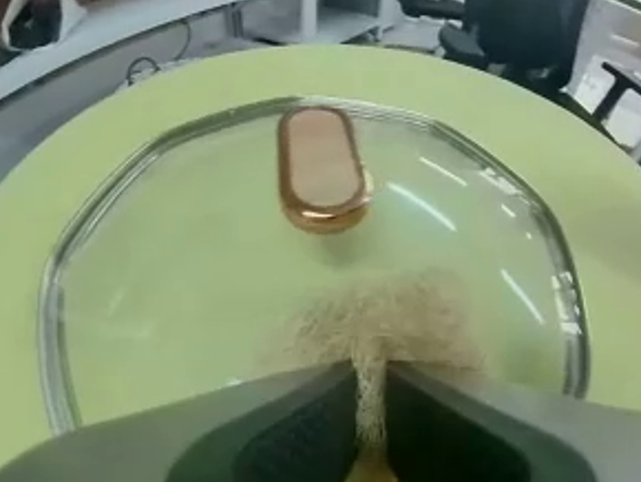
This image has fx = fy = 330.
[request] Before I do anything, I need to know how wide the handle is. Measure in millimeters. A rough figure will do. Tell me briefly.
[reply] Approximately 33 mm.
